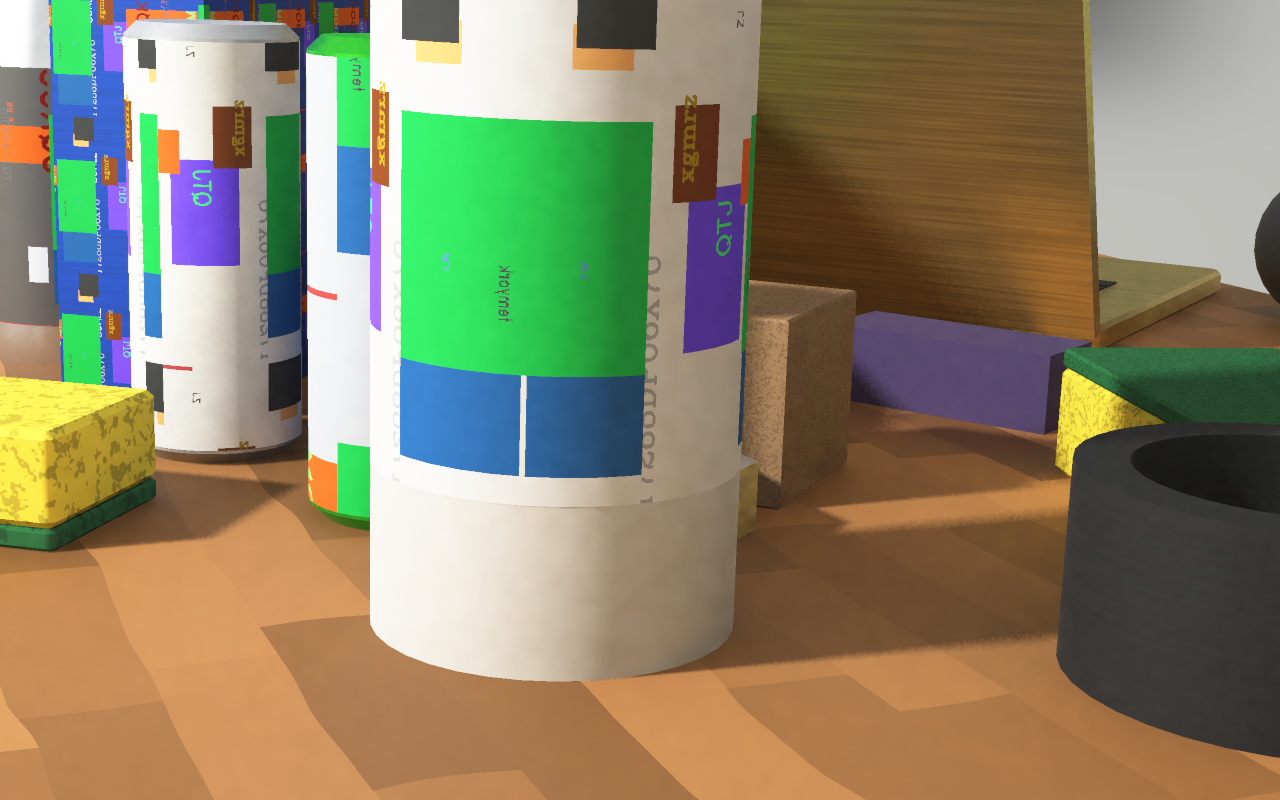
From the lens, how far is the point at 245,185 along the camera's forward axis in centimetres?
57.6

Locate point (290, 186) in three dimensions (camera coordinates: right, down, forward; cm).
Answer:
(-10.8, -6.6, 59.0)

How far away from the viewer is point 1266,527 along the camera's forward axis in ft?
1.27

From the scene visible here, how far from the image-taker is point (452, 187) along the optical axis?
405 millimetres

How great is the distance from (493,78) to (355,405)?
0.488 ft

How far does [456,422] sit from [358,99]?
0.12m

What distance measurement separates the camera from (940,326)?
2.340ft

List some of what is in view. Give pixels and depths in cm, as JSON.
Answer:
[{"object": "can", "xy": [215, 234], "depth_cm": 57.6}]

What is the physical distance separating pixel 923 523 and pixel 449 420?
0.19m

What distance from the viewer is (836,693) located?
421 mm

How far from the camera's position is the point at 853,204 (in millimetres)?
835

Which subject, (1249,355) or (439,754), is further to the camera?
(1249,355)

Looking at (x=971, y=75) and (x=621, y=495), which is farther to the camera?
(x=971, y=75)

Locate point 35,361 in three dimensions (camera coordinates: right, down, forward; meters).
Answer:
(-0.230, -0.015, 0.729)

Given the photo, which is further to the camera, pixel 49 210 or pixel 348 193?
pixel 49 210

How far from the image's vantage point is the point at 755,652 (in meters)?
0.45

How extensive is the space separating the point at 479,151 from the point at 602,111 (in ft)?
0.09

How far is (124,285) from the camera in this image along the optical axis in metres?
0.64
